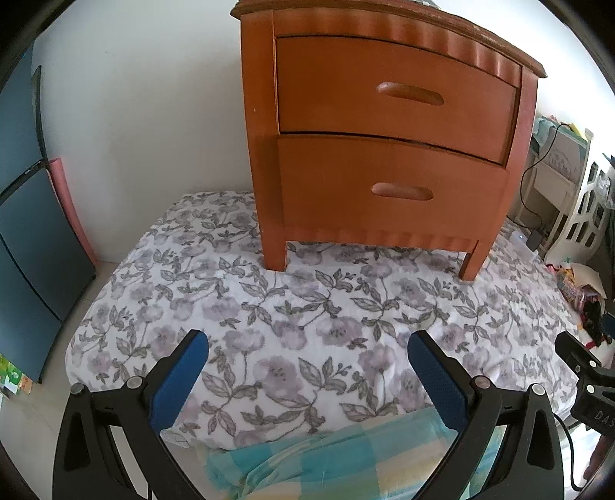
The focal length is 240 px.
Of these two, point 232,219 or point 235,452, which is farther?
point 232,219

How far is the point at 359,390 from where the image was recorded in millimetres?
299

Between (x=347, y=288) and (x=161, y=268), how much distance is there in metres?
0.430

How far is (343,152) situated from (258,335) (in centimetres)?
31.2

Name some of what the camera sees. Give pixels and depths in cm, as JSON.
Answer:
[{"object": "flowery sheet", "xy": [291, 307], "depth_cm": 41.2}]

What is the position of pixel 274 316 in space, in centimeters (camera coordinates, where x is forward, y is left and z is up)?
(39.8, 5.5, -9.0)

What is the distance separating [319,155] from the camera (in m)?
0.307

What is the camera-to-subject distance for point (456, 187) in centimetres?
30.7

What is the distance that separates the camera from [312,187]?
34.3cm

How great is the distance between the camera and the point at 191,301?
0.419 meters

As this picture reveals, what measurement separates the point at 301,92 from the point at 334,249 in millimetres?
341

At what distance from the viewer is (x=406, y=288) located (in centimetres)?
43.8

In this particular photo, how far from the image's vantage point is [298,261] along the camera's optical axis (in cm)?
49.8

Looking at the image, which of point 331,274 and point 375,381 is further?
point 331,274

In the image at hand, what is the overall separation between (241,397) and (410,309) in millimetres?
324

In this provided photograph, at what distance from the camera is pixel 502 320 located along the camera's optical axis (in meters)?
0.359

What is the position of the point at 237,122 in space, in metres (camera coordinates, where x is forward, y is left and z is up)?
(0.625, 0.220, 0.451)

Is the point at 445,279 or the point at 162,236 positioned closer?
the point at 445,279
